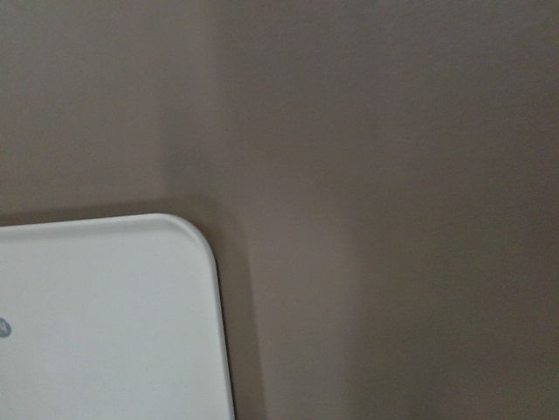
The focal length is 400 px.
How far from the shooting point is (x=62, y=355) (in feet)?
0.99

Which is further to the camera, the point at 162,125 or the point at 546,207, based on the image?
the point at 162,125

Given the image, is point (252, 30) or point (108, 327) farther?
point (108, 327)

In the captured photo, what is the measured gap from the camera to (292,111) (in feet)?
0.71

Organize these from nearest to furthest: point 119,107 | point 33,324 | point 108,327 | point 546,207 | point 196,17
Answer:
point 546,207 → point 196,17 → point 119,107 → point 108,327 → point 33,324

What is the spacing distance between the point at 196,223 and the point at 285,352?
9.4 cm

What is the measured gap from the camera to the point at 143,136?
251 mm

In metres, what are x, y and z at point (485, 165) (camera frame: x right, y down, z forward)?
(0.097, -0.020, 0.191)

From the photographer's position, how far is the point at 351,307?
0.22 m

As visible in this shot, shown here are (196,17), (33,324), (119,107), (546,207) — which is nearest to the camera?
(546,207)

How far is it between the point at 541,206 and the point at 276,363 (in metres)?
0.17

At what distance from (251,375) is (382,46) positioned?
201 mm

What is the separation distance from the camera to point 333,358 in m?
0.23

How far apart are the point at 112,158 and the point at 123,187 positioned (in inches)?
0.79

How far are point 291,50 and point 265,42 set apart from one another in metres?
0.02

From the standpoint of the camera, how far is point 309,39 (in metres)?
0.21

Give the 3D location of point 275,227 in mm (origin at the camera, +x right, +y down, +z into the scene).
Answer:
(-3, 11, 231)

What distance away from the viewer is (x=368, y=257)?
0.707 feet

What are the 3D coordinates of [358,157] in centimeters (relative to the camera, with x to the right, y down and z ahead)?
(4.0, -2.6, 21.0)

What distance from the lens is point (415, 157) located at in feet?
0.66

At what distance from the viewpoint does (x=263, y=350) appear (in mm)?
245

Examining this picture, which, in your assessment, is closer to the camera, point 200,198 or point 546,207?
point 546,207

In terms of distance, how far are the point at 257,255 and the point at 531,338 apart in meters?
0.15
